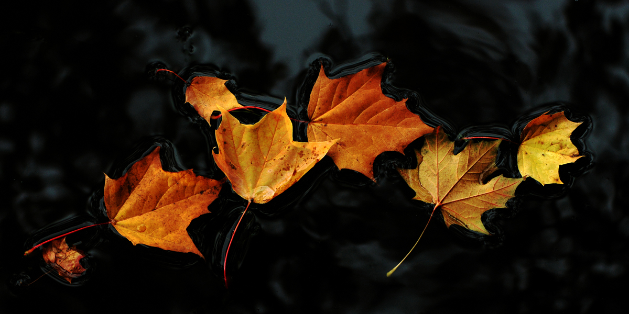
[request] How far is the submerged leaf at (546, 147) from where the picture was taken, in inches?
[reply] That's 12.0 in.
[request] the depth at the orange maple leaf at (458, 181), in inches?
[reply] Somewhere near 11.7 in.
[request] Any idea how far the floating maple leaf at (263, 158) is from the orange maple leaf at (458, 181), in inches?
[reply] Approximately 5.7 in.
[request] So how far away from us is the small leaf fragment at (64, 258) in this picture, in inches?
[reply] Around 11.9 in.
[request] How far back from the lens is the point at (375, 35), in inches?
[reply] Close to 12.9 in.
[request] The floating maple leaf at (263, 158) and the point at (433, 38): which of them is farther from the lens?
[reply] The point at (433, 38) is further away.
